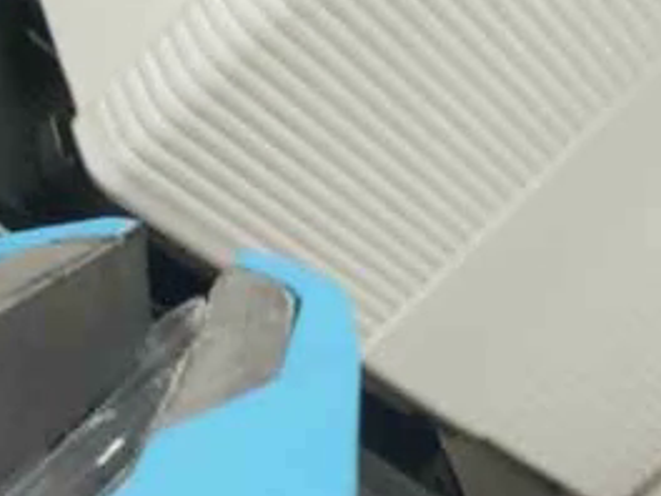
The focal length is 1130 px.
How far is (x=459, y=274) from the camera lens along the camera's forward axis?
0.425m

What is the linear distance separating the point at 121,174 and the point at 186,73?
1.51 inches

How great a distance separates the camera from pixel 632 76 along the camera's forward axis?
398 mm

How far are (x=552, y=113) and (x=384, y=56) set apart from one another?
0.070 m

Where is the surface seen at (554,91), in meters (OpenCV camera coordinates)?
(0.079, -0.056, 0.392)

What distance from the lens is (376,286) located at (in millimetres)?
418

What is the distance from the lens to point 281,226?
0.394 m

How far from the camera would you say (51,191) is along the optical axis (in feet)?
1.550

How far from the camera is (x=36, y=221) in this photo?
1.448ft

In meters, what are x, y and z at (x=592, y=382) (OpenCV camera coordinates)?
(0.114, 0.059, 0.486)

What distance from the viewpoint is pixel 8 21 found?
0.632 metres

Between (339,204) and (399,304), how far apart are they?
52mm

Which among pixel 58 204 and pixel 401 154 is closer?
pixel 401 154

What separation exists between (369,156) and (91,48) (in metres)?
0.114

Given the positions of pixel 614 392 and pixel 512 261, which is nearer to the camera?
pixel 512 261

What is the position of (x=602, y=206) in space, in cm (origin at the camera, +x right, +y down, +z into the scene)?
(10.5, -1.6, 42.8)

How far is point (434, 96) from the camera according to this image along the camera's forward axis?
0.381m

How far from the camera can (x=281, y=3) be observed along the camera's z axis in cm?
35.2

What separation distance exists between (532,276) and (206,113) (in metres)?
0.148

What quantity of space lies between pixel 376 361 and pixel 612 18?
0.514 feet
